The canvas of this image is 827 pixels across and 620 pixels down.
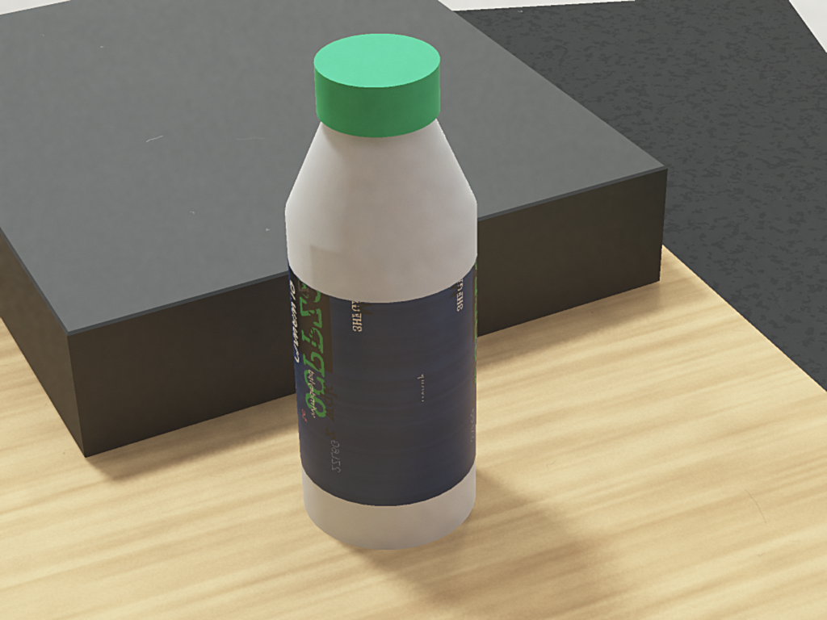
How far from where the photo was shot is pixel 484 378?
0.54 m

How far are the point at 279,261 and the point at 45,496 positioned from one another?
3.69 inches

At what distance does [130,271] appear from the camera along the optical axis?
511 millimetres

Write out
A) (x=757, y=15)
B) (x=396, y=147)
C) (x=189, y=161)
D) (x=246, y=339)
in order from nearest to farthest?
(x=396, y=147), (x=246, y=339), (x=189, y=161), (x=757, y=15)

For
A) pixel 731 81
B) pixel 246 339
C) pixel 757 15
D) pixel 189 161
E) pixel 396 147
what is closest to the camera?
pixel 396 147

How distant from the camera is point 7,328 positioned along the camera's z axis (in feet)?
1.85

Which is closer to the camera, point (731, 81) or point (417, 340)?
point (417, 340)

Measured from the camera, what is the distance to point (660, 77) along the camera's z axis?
2.346ft

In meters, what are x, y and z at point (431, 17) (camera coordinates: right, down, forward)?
(0.007, -0.109, 0.659)

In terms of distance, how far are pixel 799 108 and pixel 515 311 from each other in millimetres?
193

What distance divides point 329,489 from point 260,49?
0.731ft

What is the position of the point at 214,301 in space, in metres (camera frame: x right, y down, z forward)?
(-0.056, -0.002, 0.502)

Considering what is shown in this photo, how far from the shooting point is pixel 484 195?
21.46 inches

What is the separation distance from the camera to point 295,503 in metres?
0.49

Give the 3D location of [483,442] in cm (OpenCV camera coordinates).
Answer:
(2.0, 3.8, 51.2)

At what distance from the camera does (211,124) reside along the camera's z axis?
588mm

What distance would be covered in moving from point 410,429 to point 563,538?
0.186 feet

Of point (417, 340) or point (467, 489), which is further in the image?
point (467, 489)

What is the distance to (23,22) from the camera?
0.66 meters

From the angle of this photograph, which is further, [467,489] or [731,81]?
[731,81]

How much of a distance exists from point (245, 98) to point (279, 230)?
0.300ft

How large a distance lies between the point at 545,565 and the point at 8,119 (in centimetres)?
25.0

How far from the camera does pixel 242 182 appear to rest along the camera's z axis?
0.56 m
